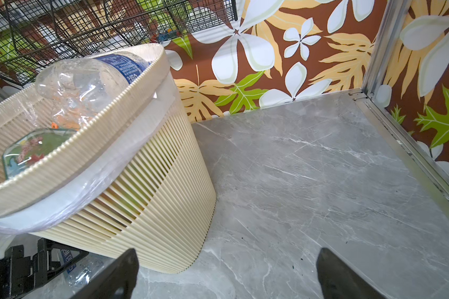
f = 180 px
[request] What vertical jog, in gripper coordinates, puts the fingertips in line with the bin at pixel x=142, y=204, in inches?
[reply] Down: 1.8 inches
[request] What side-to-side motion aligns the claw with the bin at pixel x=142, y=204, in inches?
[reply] Left: 3.5 inches
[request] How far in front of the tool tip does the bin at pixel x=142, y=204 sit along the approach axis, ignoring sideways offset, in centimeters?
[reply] 9.2 centimeters
